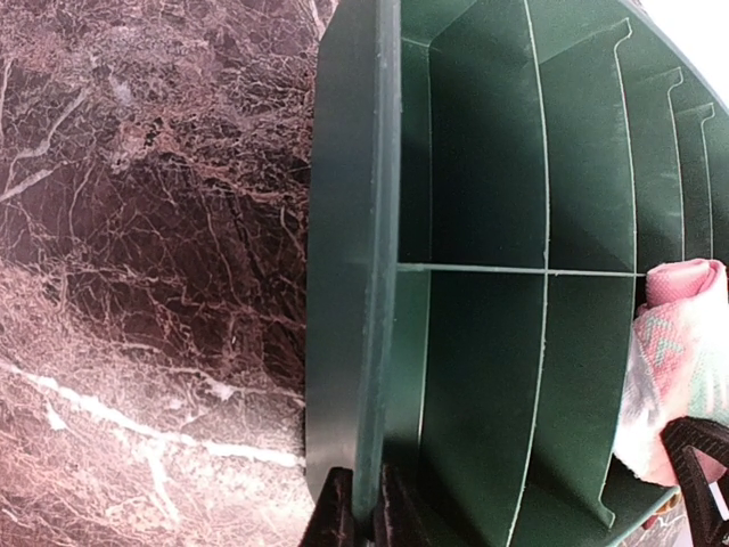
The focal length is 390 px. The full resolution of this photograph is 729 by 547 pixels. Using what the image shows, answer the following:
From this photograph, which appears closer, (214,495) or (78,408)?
(78,408)

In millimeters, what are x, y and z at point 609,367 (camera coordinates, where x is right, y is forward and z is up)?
(105, 135, -38)

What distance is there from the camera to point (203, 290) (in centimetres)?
13.6

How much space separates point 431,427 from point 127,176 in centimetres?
15.9

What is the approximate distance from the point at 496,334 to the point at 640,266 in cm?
11.3

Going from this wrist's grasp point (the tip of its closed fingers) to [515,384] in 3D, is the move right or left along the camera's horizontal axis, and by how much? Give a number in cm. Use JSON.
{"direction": "right", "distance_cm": 5.0}

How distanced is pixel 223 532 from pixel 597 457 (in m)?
0.166

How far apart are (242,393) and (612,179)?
17.3cm

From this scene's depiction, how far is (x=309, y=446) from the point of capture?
0.134m

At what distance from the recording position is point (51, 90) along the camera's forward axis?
109 mm

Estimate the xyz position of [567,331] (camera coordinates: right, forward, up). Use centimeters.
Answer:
(9.4, 15.5, -2.5)

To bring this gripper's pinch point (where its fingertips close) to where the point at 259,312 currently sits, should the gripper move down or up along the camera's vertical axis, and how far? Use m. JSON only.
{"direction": "up", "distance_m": 0.038}

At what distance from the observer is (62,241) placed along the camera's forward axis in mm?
115

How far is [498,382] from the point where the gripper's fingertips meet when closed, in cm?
6.0

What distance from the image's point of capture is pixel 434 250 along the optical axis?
165mm

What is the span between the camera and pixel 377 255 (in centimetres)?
7.1

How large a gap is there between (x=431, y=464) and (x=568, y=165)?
14.8 cm

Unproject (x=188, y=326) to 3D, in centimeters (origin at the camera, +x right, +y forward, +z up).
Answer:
(-6.1, 13.4, -1.9)

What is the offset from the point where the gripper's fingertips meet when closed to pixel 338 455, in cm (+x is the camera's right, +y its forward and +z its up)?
(-0.6, 0.7, 0.4)

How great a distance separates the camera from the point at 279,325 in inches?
5.79

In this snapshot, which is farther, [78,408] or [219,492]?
[219,492]

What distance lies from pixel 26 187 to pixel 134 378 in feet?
0.276

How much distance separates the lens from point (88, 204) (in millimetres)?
118

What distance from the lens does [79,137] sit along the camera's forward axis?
115mm
